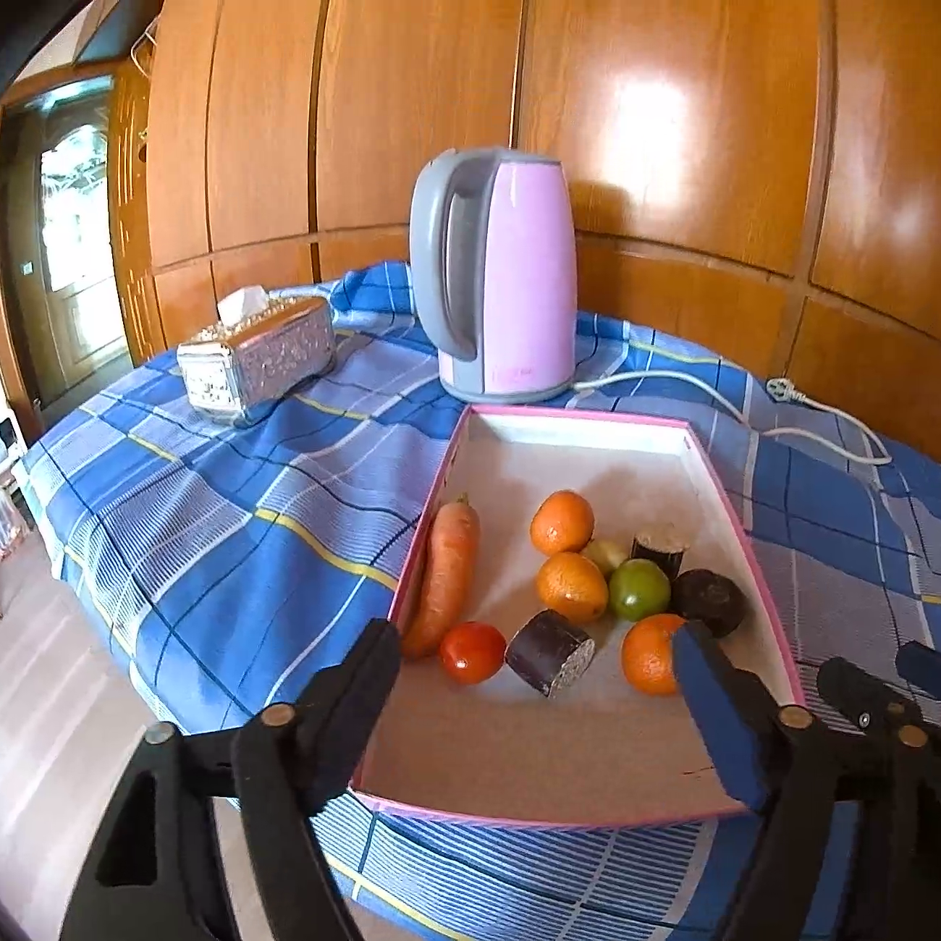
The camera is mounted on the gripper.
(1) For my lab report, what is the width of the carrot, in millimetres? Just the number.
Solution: 24
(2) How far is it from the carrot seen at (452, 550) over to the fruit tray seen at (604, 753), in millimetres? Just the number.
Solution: 125
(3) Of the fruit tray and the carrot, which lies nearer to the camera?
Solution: fruit tray
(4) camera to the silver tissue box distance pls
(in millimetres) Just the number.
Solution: 351
